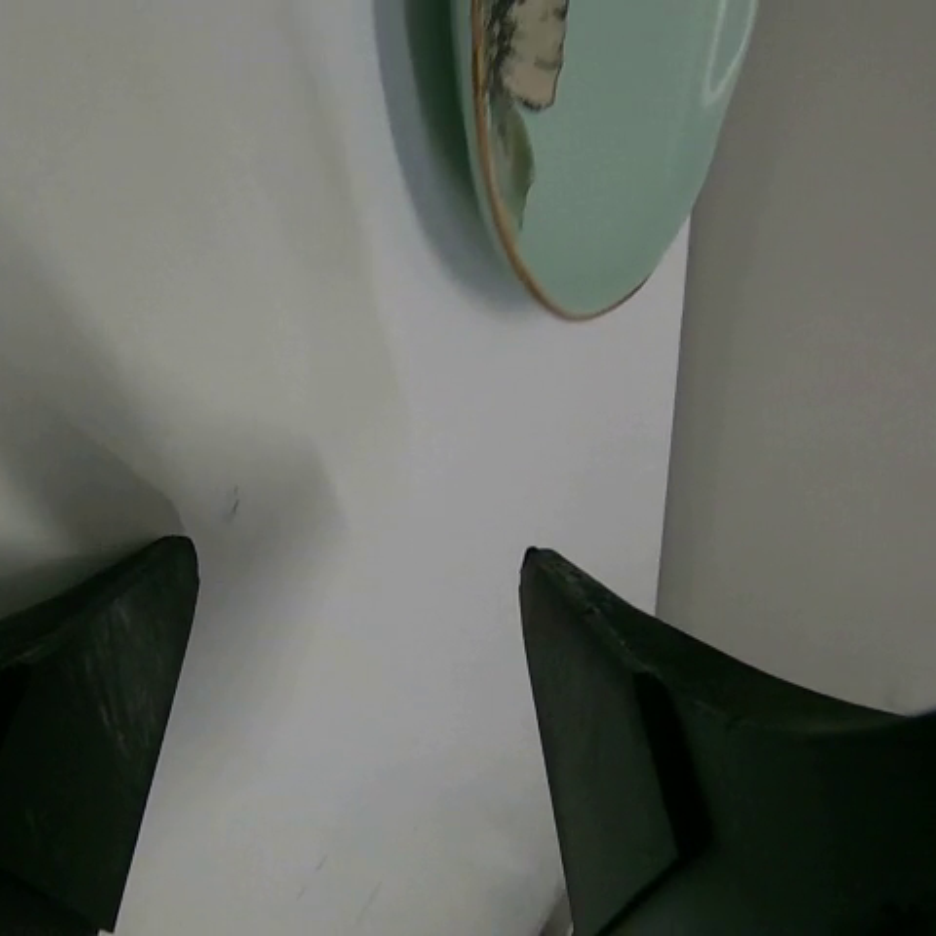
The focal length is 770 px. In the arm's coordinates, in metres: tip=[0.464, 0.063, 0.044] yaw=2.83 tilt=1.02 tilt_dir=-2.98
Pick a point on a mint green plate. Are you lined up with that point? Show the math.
Mint green plate: at (597, 98)
Spot straight below the gripper: (247, 517)
Error right in the image ≈ 0.137 m
Error up in the image ≈ 0.079 m
Image right, in the arm's axes = (cos(yaw), sin(yaw)) = (cos(2.83), sin(2.83)) = (-0.952, 0.307)
Image up, in the arm's axes = (-sin(yaw), cos(yaw)) = (-0.307, -0.952)
Move = error right · image right + error up · image up = 0.137 · (-0.952, 0.307) + 0.079 · (-0.307, -0.952) = (-0.155, -0.033) m
Target = tip + move = (0.464, 0.063) + (-0.155, -0.033) = (0.309, 0.030) m
Length of the move = √((-0.155)² + (-0.033)²) = 0.158 m
Lined up (within 0.02 m)? 0.158 ≥ 0.02, so no
